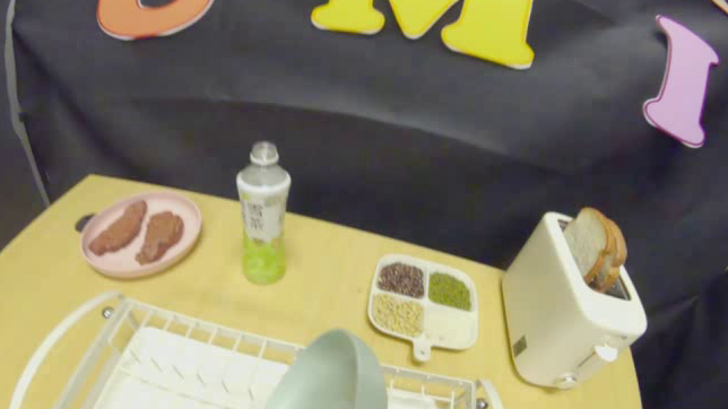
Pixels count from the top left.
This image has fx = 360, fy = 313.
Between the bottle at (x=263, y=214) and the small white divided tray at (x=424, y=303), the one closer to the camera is the bottle.
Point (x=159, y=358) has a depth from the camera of 0.335 m.
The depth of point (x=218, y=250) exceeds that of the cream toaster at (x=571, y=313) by 0.178 m.
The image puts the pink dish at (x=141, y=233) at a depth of 0.525 m.
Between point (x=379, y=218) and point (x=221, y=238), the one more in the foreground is point (x=221, y=238).
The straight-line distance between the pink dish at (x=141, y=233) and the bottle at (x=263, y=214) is 0.272 m.
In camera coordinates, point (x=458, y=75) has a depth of 0.551 m.
